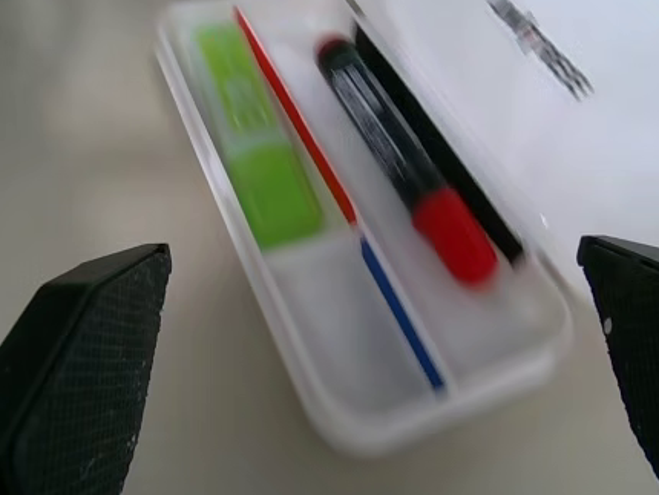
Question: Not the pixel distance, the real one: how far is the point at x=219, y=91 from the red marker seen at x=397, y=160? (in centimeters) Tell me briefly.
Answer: distance from the point at x=219, y=91 to the red marker seen at x=397, y=160 is roughly 7.6 centimeters

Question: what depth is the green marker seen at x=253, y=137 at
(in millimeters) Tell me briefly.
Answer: The z-distance from the camera to the green marker seen at x=253, y=137 is 223 millimeters.

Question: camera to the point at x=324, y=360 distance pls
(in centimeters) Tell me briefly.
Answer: In this image, the depth of the point at x=324, y=360 is roughly 19.6 centimeters.

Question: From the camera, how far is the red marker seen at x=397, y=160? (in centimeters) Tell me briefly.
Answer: The red marker seen at x=397, y=160 appears at a camera distance of 22.4 centimeters.

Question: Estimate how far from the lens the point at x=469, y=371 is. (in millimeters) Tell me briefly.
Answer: The distance between the lens and the point at x=469, y=371 is 188 millimeters.

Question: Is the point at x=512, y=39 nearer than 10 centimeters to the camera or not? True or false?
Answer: False.

